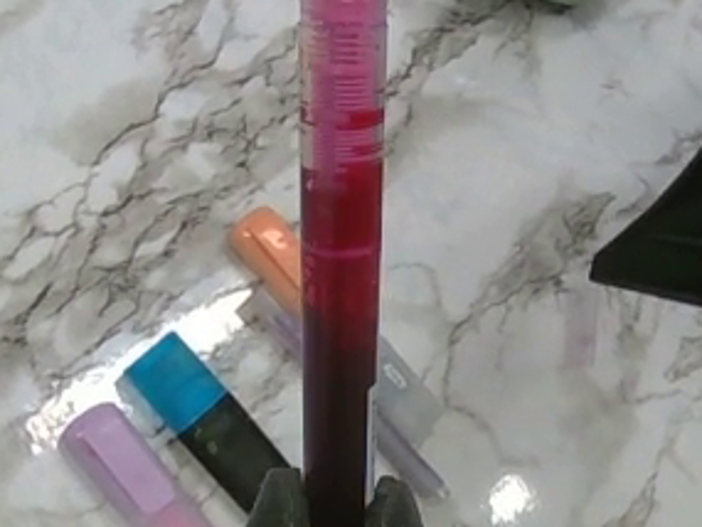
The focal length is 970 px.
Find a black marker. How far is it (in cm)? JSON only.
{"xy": [185, 395], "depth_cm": 36.6}
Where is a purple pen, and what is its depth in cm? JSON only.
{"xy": [99, 442], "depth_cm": 34.8}
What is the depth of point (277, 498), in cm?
12.7
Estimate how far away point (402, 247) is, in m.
0.443
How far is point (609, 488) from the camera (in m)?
0.463
